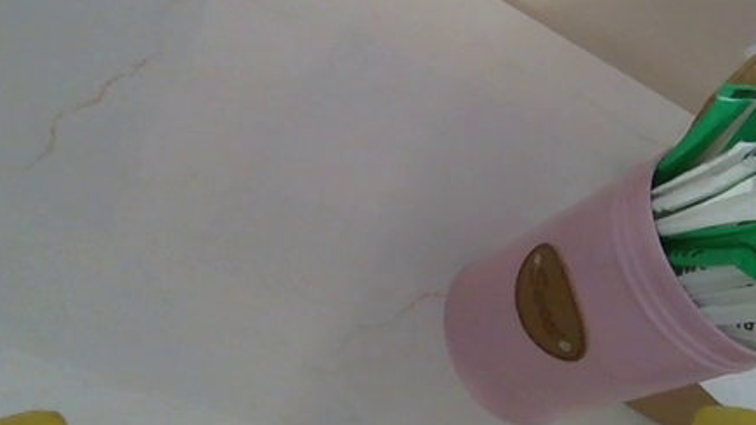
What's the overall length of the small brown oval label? 5.4 cm
